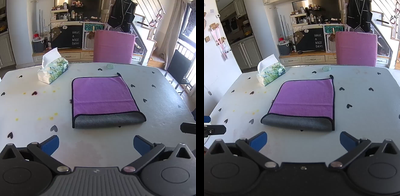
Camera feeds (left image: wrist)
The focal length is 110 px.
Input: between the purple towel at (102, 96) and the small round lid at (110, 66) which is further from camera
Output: small round lid
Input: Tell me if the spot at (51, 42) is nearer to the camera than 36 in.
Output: Nope.
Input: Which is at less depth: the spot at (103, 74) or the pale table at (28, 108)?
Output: pale table at (28, 108)
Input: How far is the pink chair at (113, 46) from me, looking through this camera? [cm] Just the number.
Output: 184.9
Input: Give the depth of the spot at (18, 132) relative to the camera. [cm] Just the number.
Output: 33.9
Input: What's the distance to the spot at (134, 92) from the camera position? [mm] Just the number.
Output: 573
